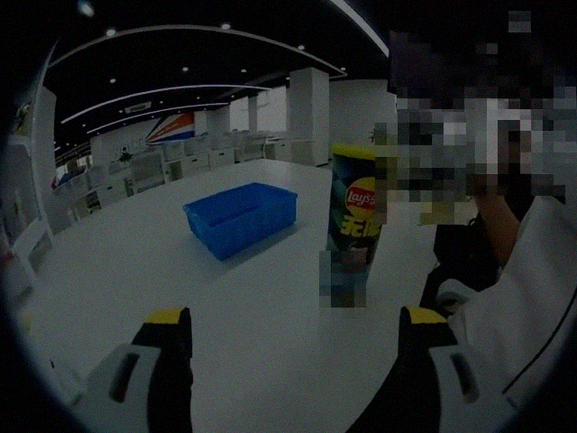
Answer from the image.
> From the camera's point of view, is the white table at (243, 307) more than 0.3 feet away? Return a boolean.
True
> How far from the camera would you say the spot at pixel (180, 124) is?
Approximately 19 feet.
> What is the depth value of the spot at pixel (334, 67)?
Approximately 11 feet.
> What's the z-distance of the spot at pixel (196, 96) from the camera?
Approximately 16 feet.
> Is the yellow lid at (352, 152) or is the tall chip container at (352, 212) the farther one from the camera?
The tall chip container.
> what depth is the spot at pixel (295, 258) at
Approximately 1 foot.
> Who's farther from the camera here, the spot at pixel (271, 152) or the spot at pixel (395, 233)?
The spot at pixel (271, 152).
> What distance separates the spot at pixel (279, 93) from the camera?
Approximately 15 feet.
